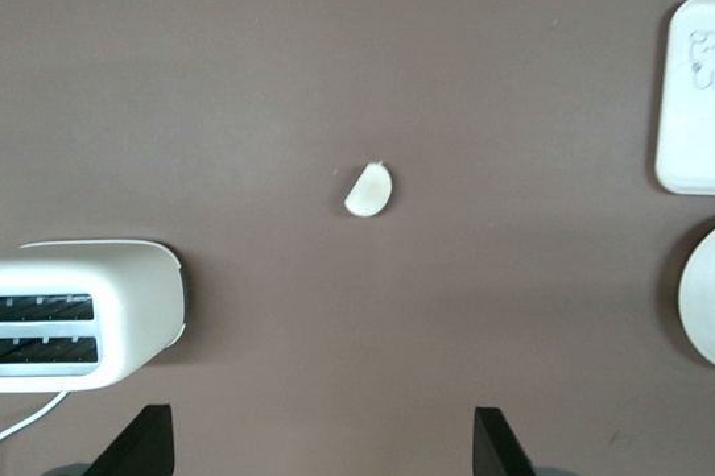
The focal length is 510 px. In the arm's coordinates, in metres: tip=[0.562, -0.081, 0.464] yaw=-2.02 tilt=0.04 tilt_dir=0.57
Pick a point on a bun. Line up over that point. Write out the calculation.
Bun: pixel (370, 189)
Where the gripper would land: (360, 269)
Error right in the image ≈ 0.014 m
Error up in the image ≈ 0.096 m
Image right, in the arm's axes = (cos(yaw), sin(yaw)) = (cos(-2.02), sin(-2.02)) = (-0.434, -0.901)
Image up, in the arm's axes = (-sin(yaw), cos(yaw)) = (0.901, -0.434)
Move = error right · image right + error up · image up = 0.014 · (-0.434, -0.901) + 0.096 · (0.901, -0.434) = (0.080, -0.054) m
New position = tip + move = (0.562, -0.081) + (0.080, -0.054) = (0.642, -0.135) m
Distance to move = √(0.080² + (-0.054)²) = 0.097 m
Lined up already (within 0.02 m)? 0.097 ≥ 0.02, so no
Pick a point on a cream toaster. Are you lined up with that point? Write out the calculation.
Cream toaster: pixel (56, 332)
Where the gripper would land: (360, 269)
Error right in the image ≈ -0.295 m
Error up in the image ≈ -0.042 m
Image right, in the arm's axes = (cos(yaw), sin(yaw)) = (cos(-2.02), sin(-2.02)) = (-0.434, -0.901)
Image up, in the arm's axes = (-sin(yaw), cos(yaw)) = (0.901, -0.434)
Move = error right · image right + error up · image up = -0.295 · (-0.434, -0.901) + (-0.042) · (0.901, -0.434) = (0.090, 0.284) m
New position = tip + move = (0.562, -0.081) + (0.090, 0.284) = (0.652, 0.203) m
Distance to move = √(0.090² + 0.284²) = 0.298 m
Lined up (within 0.02 m)? 0.298 ≥ 0.02, so no
